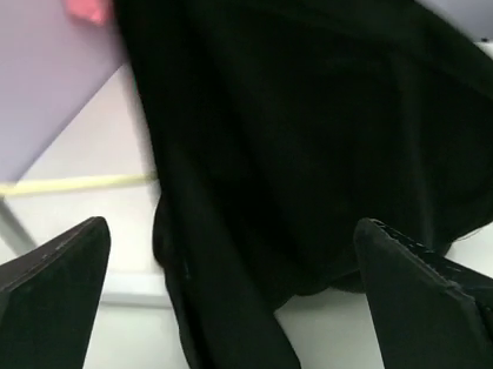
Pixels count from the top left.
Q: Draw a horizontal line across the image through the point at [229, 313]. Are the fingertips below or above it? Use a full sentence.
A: In the image, the fingertips are above the point at [229, 313].
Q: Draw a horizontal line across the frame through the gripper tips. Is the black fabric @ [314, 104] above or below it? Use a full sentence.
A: The black fabric @ [314, 104] appears above the gripper tips in the frame.
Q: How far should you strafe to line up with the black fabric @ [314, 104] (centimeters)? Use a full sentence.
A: Taken left-right from the claw, the black fabric @ [314, 104] is located 3.5 cm right.
